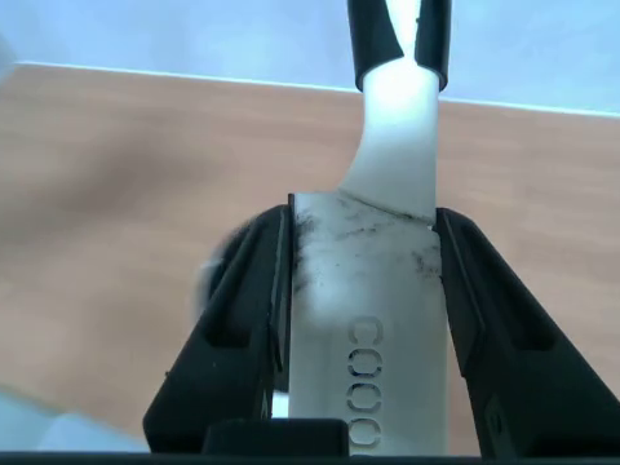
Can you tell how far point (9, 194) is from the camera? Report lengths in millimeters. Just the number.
761

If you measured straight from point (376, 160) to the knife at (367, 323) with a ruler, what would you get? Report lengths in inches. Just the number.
2.0

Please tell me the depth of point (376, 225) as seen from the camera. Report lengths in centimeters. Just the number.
12.1

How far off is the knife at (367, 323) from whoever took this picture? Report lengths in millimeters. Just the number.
113

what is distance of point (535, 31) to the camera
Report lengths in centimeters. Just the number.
54.0

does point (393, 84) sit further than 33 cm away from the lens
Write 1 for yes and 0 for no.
0

